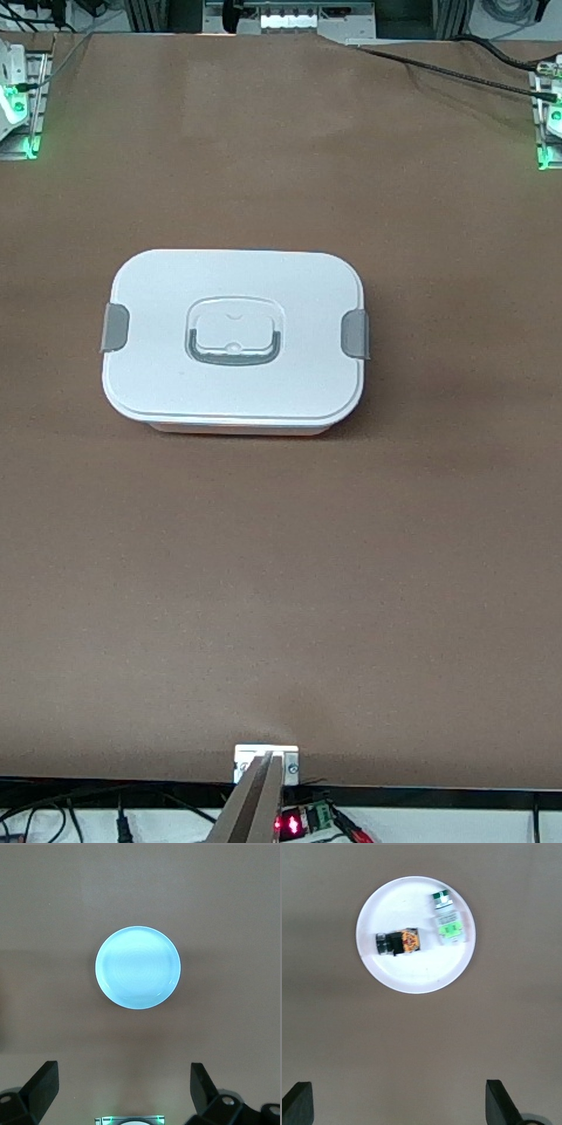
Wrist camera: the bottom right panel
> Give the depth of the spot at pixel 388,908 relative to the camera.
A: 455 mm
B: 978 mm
A
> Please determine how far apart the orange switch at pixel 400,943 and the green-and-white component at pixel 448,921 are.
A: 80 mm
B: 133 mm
A
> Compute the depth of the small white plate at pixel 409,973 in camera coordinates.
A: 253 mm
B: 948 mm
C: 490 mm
C
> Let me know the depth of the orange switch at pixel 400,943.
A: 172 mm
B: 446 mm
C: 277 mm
B
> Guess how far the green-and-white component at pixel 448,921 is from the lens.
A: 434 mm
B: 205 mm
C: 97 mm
A
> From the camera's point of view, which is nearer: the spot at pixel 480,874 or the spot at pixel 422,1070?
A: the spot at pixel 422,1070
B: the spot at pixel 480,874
B
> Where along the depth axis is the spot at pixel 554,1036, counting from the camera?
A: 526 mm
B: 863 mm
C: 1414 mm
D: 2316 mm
A
